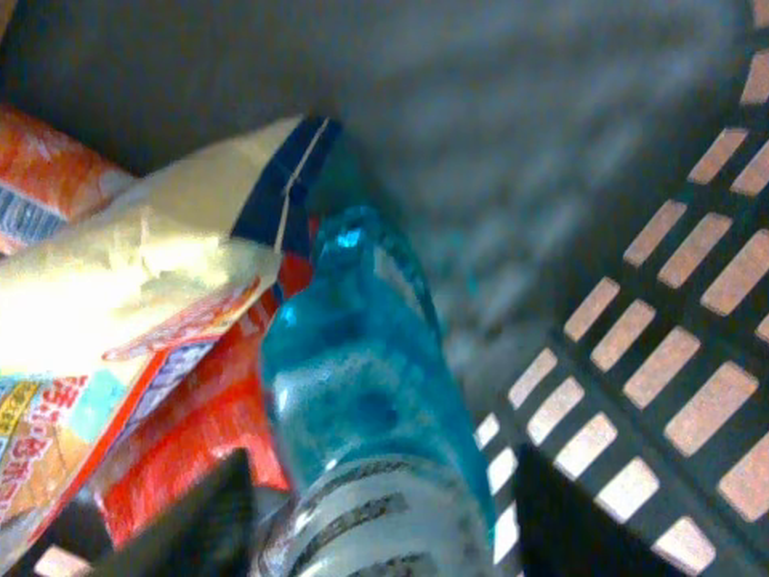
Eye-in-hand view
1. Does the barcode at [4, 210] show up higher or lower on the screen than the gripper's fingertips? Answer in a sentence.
In the frame, the barcode at [4, 210] appears higher than the gripper's fingertips.
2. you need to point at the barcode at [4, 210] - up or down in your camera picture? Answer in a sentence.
In the wrist camera image, pointing straight at the barcode at [4, 210] requires the gripper to move up.
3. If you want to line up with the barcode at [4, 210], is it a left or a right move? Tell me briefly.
Measured against the claw, the barcode at [4, 210] lies left.
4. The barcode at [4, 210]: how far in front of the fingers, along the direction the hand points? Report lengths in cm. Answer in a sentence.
To be level with the barcode at [4, 210], the gripper must still advance 8.5 cm.
